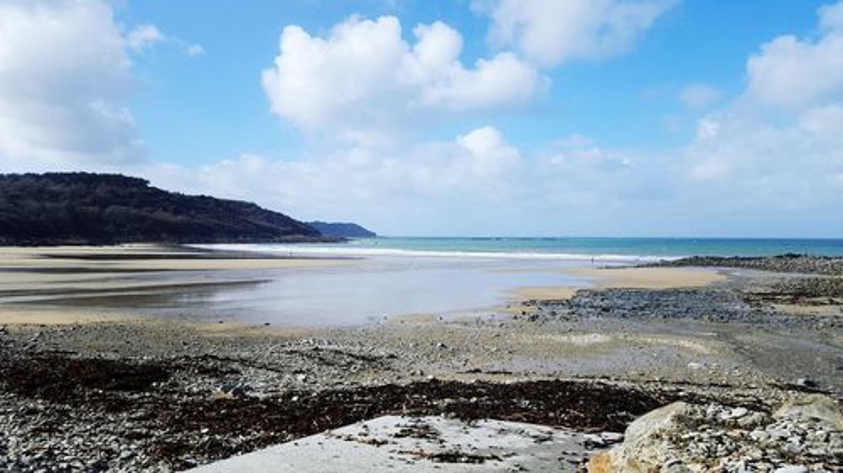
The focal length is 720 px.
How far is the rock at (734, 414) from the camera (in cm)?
666.0
